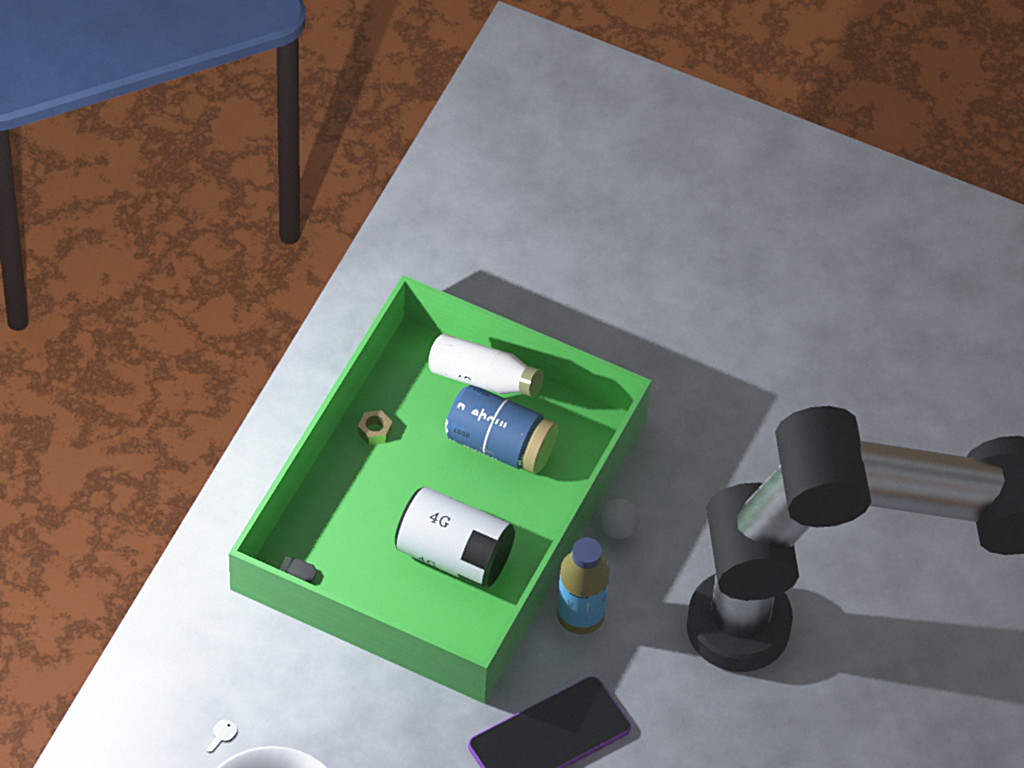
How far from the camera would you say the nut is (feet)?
14.7
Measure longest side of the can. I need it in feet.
0.4
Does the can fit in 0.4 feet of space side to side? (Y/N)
Y
